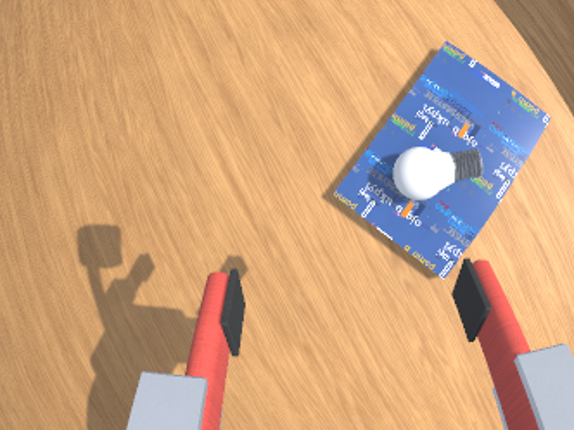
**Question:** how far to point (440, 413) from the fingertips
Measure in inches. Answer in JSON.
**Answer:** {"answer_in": 12.1}

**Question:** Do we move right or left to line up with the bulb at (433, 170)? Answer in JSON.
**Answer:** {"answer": "right"}

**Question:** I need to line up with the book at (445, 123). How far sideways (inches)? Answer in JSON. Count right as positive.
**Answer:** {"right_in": 4.6}

